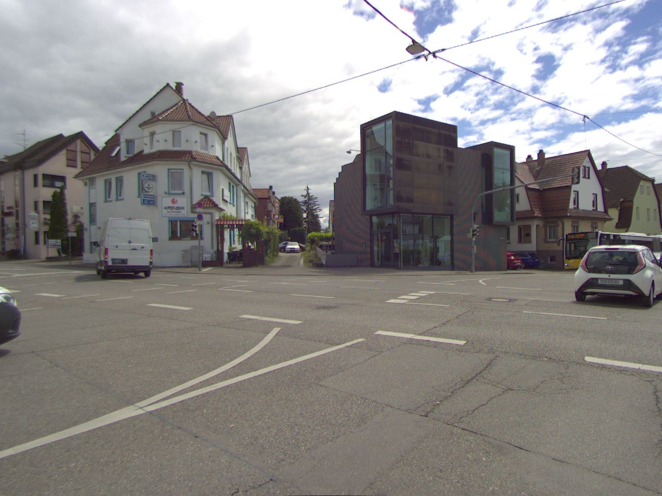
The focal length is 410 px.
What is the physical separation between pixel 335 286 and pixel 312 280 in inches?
91.8

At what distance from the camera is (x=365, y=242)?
29.3 metres

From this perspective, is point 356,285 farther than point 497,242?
No

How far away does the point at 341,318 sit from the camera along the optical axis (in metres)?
7.59

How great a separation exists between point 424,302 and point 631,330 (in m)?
3.83

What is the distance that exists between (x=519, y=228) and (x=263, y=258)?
26.4 meters

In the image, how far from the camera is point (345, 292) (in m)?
11.3

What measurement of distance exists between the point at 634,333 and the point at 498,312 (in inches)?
88.0

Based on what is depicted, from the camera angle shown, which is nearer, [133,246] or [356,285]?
[356,285]

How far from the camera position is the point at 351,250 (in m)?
30.4

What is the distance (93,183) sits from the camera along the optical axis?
111 feet

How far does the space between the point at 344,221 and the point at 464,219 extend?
9082 millimetres

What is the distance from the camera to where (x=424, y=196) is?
27.4 meters

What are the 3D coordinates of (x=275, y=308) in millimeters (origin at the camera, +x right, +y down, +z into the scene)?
(-1176, 1234, 8603)

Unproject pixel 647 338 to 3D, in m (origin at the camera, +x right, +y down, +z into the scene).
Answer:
(4.81, 1.32, 6.16)

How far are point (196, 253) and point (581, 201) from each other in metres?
35.7

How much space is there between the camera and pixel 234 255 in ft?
115

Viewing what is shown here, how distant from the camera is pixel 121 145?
31926 mm

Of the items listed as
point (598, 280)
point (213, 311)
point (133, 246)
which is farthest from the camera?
point (133, 246)

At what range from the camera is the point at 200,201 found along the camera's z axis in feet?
84.2

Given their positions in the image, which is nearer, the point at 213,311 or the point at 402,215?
the point at 213,311

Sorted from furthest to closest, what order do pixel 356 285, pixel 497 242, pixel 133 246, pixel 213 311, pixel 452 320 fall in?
pixel 497 242 → pixel 133 246 → pixel 356 285 → pixel 213 311 → pixel 452 320

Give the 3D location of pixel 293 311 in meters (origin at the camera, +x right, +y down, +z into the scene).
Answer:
(-0.76, 1.25, 8.34)
